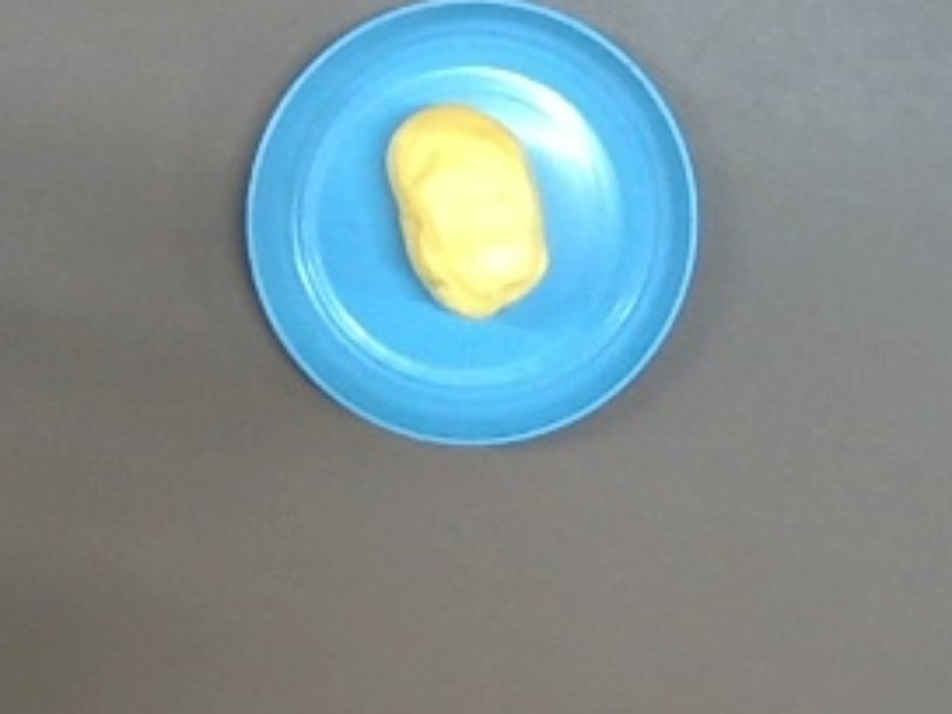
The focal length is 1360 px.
Length of the yellow potato? Round it. About 9 centimetres
If you stretched a string from the blue plate at (442,376) straight to the yellow potato at (467,190), how long would it be? Round it. About 10 centimetres
For my lab report, what is the width of the yellow potato? Round it. About 6 centimetres
How far into the scene is the blue plate, counting from the camera? Round it. About 62 centimetres
